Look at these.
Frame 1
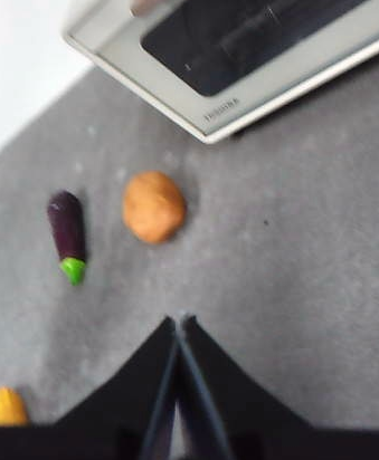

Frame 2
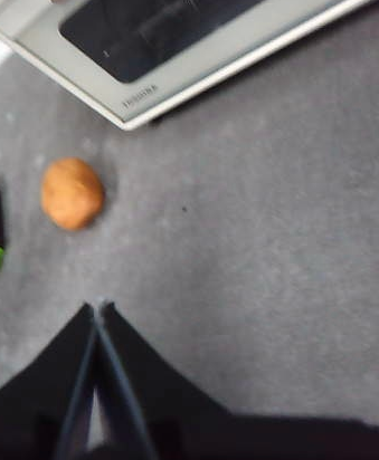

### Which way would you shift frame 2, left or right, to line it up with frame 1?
right

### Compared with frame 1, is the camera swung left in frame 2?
no

